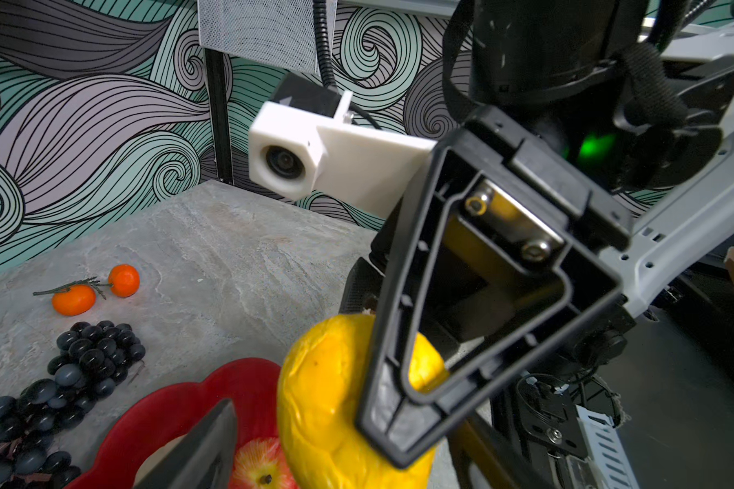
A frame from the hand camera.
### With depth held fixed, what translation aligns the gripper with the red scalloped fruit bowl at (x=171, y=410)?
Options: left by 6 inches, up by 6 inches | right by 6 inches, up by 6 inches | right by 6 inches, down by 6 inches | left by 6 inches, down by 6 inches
left by 6 inches, down by 6 inches

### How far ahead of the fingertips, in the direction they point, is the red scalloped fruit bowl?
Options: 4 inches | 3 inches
4 inches

